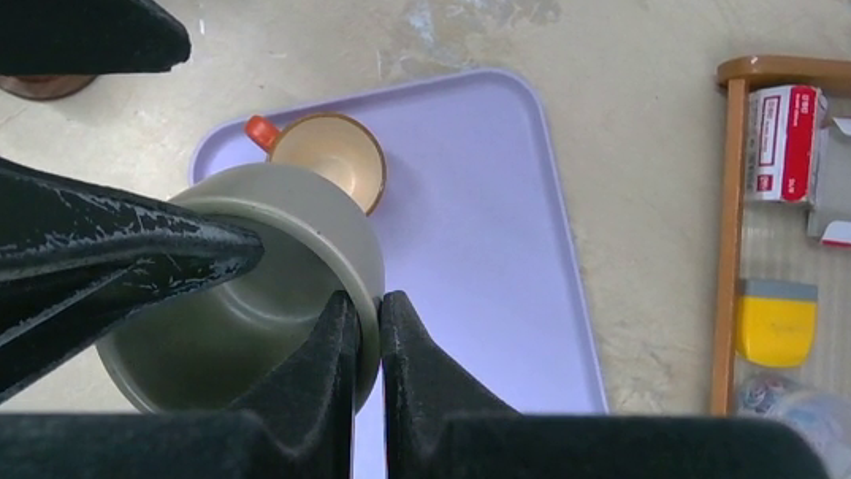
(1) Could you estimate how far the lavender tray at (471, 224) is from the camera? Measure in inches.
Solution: 15.4 inches
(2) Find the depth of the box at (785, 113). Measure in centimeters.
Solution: 36.3 centimeters
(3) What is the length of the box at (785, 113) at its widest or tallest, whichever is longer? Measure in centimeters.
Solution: 7.0 centimeters
